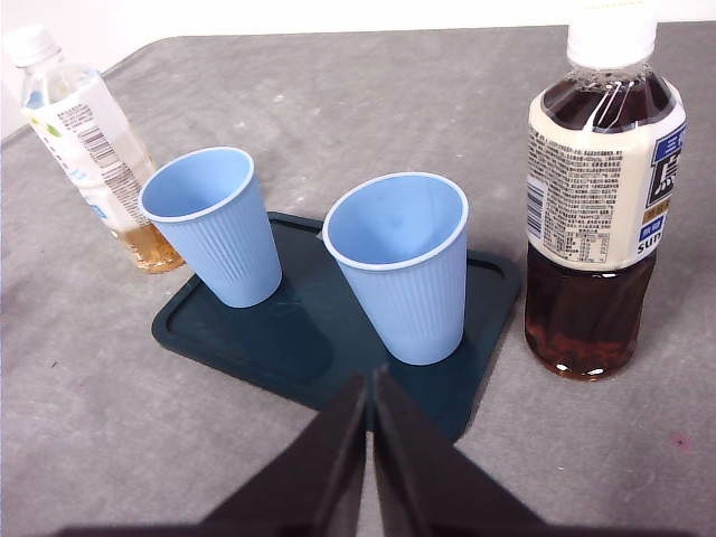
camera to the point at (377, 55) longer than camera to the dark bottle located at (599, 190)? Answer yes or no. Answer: yes
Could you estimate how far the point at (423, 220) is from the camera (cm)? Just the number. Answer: 32.1
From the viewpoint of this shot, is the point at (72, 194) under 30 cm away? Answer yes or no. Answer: no
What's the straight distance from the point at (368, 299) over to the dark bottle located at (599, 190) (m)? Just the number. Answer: 0.132
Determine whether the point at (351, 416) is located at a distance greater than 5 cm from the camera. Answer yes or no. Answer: yes
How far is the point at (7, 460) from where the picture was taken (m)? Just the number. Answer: 0.356
